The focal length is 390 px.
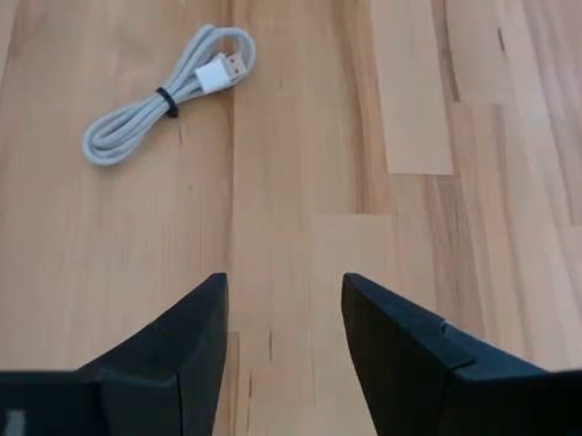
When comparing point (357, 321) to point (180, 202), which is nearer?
point (357, 321)

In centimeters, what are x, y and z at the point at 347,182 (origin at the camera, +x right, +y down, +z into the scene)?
(3.3, -2.1, 23.7)

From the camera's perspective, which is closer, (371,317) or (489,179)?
(371,317)

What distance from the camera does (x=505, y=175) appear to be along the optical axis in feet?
0.841

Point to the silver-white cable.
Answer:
(161,102)

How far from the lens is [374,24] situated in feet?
0.893

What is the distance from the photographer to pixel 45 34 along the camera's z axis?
23.1 centimetres

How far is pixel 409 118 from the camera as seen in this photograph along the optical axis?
0.256 meters

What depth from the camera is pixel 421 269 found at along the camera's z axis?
23.1cm

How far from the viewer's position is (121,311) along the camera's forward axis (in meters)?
0.196

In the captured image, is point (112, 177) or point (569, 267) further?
point (569, 267)

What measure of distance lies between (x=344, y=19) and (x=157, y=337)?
262 mm

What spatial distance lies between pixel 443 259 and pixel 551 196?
0.085 m

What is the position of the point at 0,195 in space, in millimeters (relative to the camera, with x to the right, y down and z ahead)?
(-159, -12, 201)

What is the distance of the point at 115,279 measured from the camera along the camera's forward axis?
20.0 cm

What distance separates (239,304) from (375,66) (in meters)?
0.176

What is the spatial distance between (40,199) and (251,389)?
0.502ft

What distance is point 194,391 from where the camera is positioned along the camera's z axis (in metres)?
0.065
